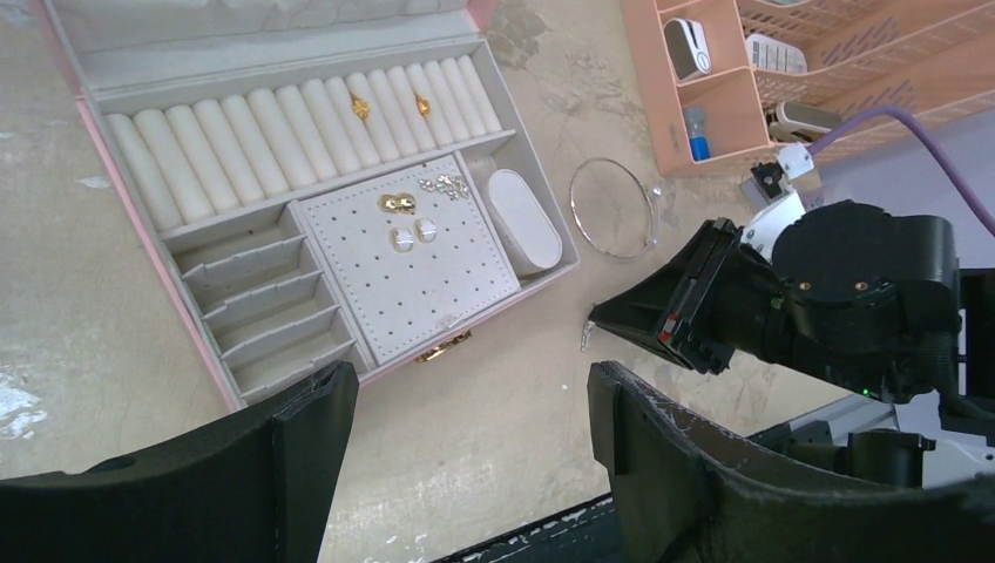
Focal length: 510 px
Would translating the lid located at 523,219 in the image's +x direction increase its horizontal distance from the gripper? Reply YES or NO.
YES
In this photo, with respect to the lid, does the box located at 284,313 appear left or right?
Left
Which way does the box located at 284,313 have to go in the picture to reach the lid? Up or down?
Up
